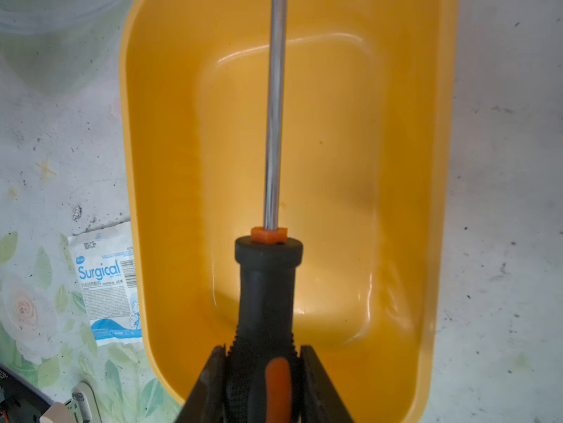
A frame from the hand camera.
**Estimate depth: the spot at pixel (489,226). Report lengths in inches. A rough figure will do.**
6

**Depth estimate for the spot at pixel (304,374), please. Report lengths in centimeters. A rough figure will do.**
7

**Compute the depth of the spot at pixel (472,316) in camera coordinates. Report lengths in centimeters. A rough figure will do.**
16

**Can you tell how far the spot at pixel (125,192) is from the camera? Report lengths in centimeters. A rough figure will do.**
22

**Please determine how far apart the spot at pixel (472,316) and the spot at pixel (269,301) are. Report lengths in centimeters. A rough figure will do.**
16

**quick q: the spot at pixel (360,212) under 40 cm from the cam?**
Yes.

